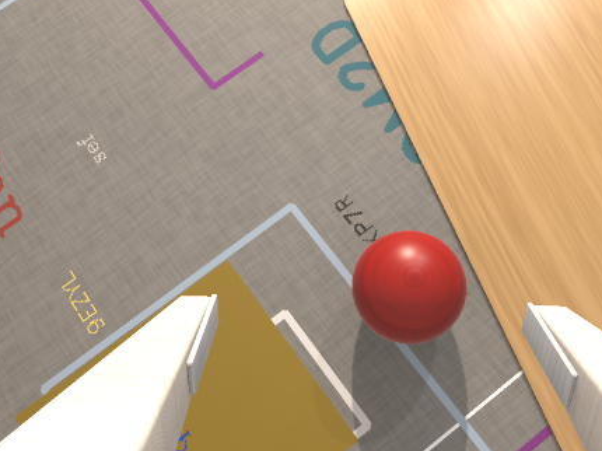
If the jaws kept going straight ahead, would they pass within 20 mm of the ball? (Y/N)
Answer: N
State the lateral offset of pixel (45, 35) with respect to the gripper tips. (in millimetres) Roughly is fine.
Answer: 152 mm left
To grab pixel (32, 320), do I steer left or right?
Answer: left
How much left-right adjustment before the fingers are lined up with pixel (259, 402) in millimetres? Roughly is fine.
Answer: 34 mm left
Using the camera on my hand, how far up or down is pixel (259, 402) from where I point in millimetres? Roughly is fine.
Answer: 94 mm down
